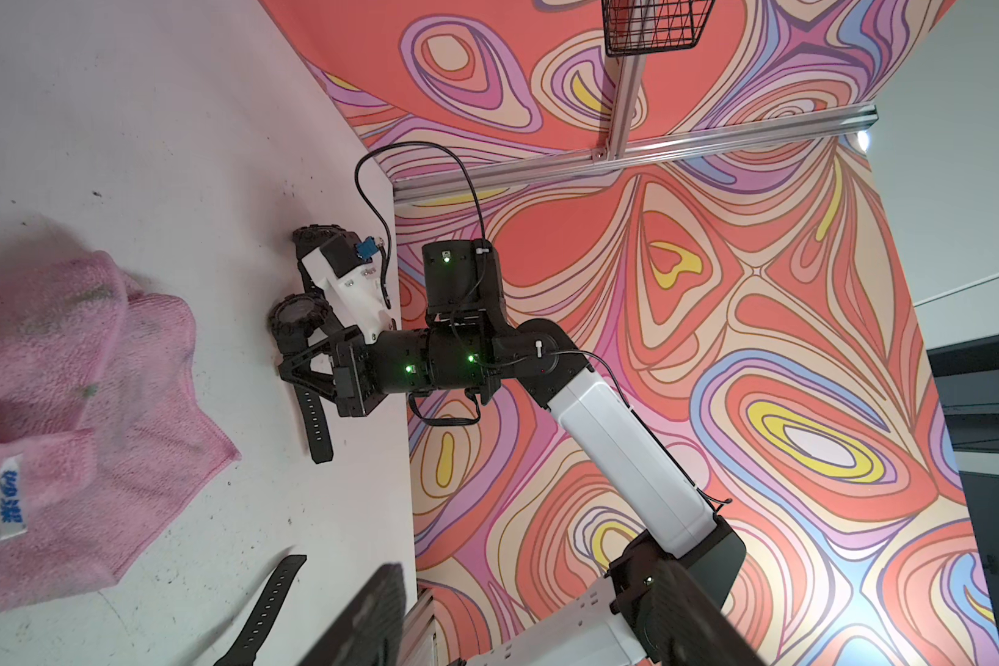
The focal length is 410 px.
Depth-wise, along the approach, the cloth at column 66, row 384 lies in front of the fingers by 4 inches.
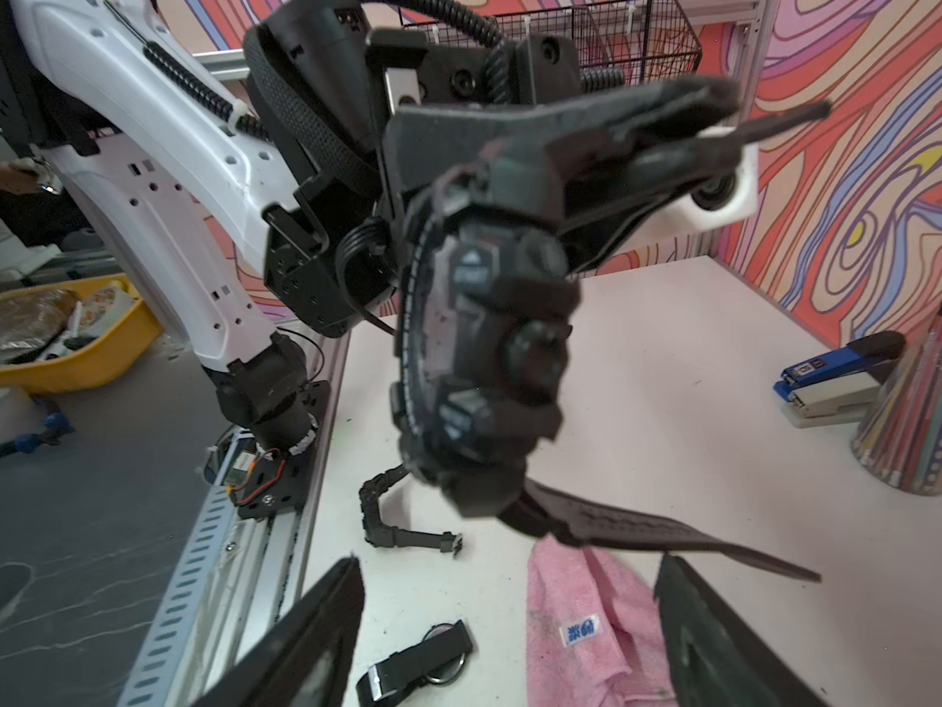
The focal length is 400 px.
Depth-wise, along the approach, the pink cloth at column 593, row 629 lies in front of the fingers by 5 inches.
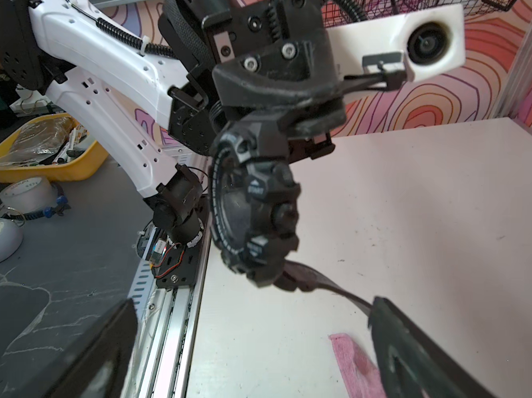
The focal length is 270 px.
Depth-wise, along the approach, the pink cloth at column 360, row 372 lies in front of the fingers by 5 inches.
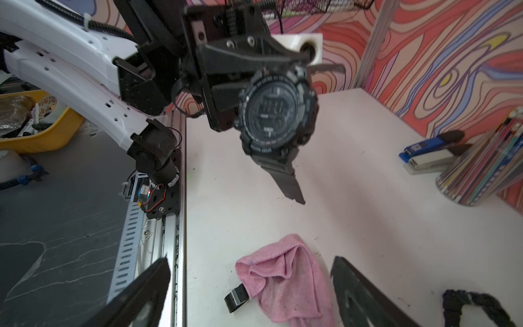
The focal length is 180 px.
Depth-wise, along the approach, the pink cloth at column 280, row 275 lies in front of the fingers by 5 inches.
